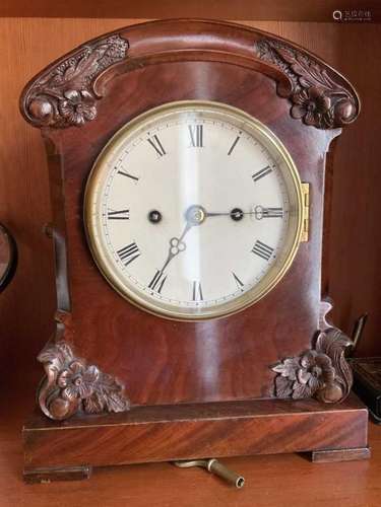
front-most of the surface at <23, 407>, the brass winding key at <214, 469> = The brass winding key at <214, 469>
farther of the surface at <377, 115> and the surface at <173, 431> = The surface at <377, 115>
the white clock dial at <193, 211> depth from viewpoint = 67.4cm
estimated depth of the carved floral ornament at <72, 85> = 65.5cm
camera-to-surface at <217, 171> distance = 67.4cm
